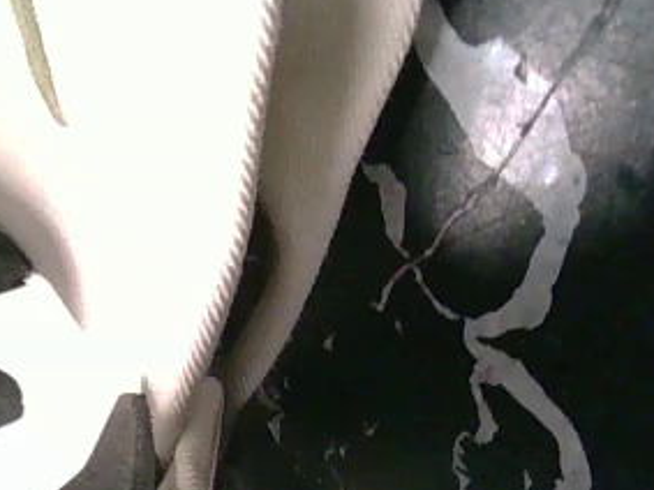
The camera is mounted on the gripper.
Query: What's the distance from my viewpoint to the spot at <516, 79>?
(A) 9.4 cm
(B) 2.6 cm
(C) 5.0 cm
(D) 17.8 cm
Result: A
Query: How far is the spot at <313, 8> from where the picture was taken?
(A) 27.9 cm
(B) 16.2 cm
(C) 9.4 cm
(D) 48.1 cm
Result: C
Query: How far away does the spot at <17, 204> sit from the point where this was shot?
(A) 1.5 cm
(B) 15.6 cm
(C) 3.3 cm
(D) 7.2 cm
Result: B
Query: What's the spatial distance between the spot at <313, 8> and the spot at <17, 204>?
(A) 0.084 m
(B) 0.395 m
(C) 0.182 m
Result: A
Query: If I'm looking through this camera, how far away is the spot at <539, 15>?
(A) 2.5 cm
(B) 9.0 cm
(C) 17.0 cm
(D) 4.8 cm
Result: B
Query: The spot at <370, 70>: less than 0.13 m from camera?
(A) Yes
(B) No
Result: A
